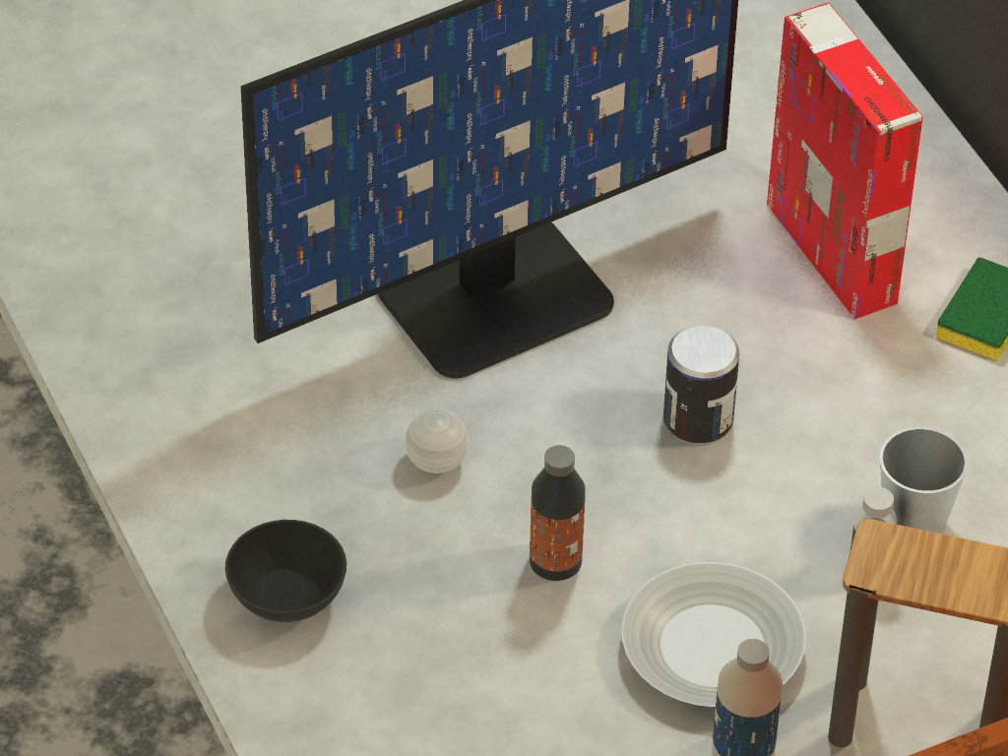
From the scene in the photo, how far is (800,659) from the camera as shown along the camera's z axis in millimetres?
3595

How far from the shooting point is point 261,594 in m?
3.666

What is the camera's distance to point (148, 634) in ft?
14.789

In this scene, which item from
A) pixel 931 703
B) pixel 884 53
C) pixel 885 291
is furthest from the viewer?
pixel 884 53

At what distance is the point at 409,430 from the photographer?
12.323 feet

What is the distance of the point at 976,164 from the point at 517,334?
58.8 cm

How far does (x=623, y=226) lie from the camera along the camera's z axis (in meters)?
4.031

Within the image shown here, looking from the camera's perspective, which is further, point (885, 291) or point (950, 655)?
point (885, 291)

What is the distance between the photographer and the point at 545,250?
3.990 m

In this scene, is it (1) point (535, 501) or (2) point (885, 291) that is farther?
(2) point (885, 291)

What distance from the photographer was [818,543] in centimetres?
372.6

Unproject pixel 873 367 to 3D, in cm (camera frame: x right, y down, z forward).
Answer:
(39.5, -1.1, 389.3)

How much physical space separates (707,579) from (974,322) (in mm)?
461

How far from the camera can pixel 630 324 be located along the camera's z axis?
3.931 meters

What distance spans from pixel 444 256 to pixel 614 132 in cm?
22.4

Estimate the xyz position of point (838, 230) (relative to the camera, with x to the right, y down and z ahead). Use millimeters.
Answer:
(358, -158, 3903)

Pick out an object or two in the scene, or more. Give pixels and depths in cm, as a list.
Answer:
- plate (708, 627): 364.5 cm

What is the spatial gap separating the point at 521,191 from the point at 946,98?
2.023ft
